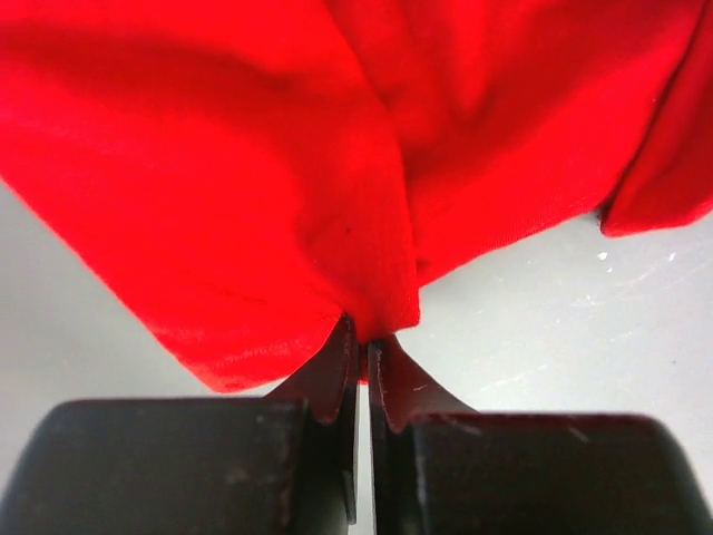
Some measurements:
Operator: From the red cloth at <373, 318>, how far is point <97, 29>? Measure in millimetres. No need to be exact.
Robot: 103mm
